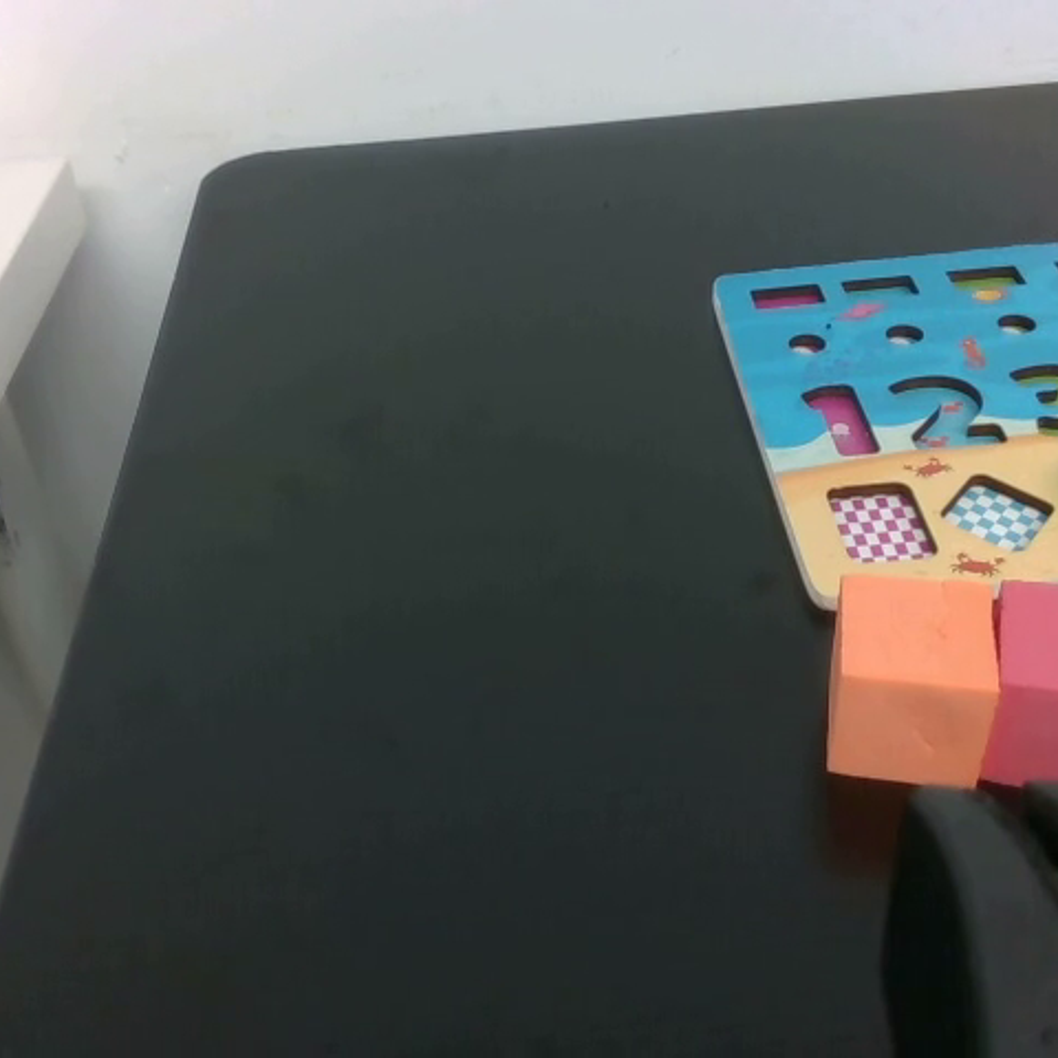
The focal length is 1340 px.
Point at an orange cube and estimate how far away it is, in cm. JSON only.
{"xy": [915, 649], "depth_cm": 32.8}
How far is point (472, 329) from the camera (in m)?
0.52
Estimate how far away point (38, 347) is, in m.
0.73
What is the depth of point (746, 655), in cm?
37.8
